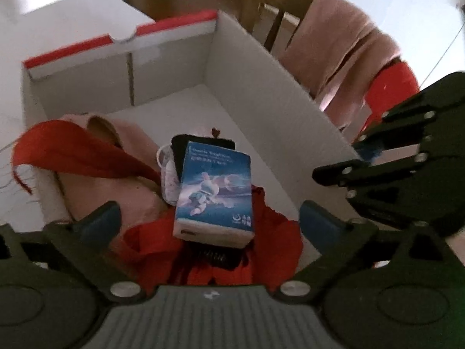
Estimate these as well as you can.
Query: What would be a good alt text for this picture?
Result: A black gripper reaches over an open white box holding red and pink fabric and a small blue packet.
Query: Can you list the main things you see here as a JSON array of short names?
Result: ["white box with red trim", "small blue and white packet", "red fabric", "pink fabric", "black object", "black gripper"]
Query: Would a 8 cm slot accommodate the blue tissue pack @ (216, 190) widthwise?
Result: Yes
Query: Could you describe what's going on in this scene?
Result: A black gripper is held over an open white box with red trim along its rim. Inside are red and pink fabrics, with a small blue and white packet and a black item lying on top. More pink and red fabric can be seen outside the box in the background.
